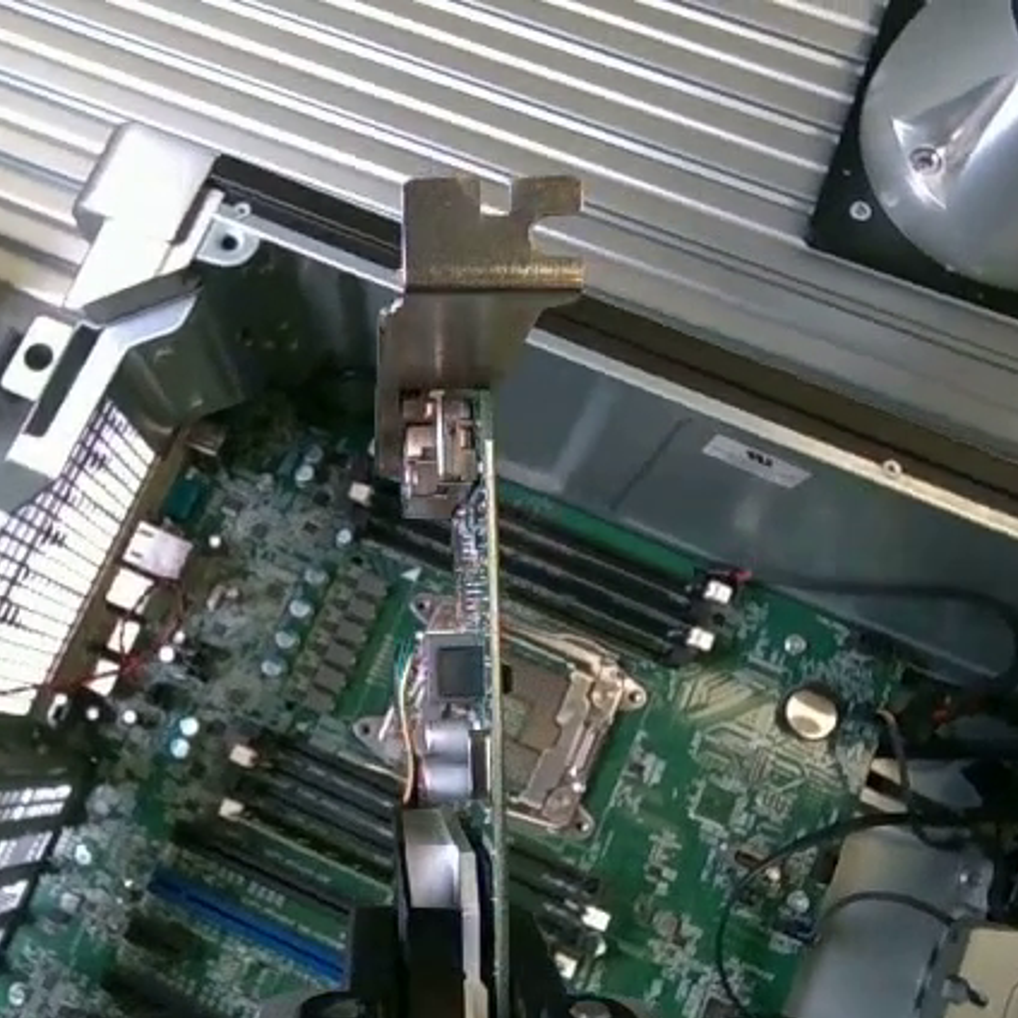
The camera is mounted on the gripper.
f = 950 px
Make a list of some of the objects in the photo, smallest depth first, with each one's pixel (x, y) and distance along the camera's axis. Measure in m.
1. black cable: [843, 829]; 0.326 m
2. black cable: [913, 803]; 0.348 m
3. blue expansion slot: [219, 911]; 0.366 m
4. black memory slot: [222, 846]; 0.371 m
5. black memory slot: [342, 817]; 0.378 m
6. black memory slot: [310, 831]; 0.378 m
7. black memory slot: [332, 779]; 0.381 m

